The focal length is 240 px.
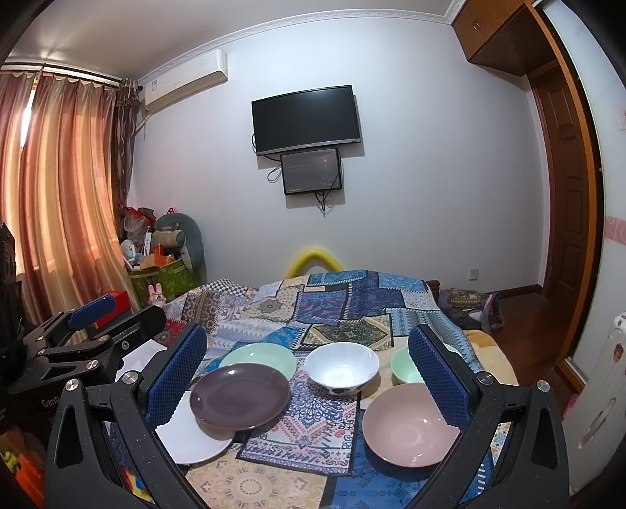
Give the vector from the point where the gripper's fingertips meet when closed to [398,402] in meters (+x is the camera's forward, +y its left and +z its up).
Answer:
(0.189, -0.146, -0.192)

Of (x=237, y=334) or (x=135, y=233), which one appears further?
(x=135, y=233)

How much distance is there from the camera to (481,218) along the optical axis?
1.482 meters

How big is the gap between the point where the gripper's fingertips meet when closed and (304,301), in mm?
825

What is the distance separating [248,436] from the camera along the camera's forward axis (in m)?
0.316

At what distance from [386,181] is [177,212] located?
5.427 feet

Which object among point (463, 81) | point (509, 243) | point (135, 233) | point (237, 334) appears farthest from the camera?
point (135, 233)

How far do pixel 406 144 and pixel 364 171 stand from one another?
1.224 feet

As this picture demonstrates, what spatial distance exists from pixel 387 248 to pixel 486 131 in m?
1.289

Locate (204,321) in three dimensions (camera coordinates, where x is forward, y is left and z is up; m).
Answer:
(1.050, 0.485, -0.290)

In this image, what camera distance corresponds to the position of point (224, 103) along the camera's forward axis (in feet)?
5.148

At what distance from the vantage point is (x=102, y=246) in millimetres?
1363

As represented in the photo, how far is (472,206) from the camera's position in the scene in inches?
57.98

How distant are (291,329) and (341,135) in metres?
1.313

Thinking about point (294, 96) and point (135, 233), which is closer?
point (294, 96)

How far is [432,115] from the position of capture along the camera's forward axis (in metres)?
1.353

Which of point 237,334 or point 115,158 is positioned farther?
point 115,158

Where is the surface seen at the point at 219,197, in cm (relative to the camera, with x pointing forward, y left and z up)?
(177.3, 68.5, 48.7)

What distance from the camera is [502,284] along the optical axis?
1580 millimetres

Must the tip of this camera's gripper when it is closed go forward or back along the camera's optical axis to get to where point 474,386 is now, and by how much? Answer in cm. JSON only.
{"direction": "back", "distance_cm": 6.7}

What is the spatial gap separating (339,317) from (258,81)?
70.67 inches

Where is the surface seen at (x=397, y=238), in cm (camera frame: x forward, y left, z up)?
(163.9, -65.1, 15.3)

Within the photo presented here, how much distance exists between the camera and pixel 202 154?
5.596ft

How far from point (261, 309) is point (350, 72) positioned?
170.9cm

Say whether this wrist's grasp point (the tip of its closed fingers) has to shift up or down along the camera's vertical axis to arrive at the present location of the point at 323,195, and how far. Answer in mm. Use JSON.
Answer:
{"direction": "up", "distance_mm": 489}

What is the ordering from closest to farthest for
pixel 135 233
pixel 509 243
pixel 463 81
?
pixel 463 81, pixel 509 243, pixel 135 233

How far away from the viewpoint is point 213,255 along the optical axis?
1904 mm
